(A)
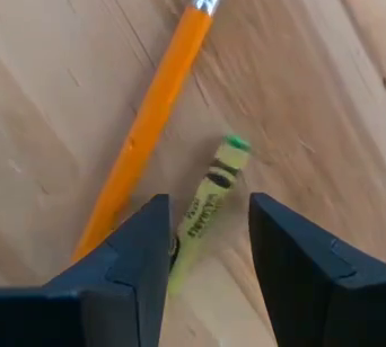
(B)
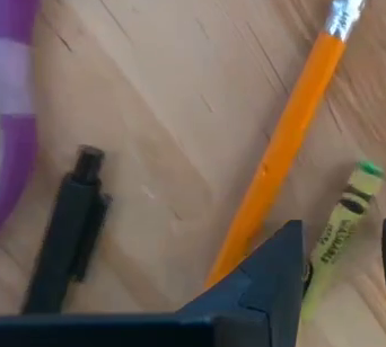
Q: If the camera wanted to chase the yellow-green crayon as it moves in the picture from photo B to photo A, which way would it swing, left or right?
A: left
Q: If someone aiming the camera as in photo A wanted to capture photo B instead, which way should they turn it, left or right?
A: left
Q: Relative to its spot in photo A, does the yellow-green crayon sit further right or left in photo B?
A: right
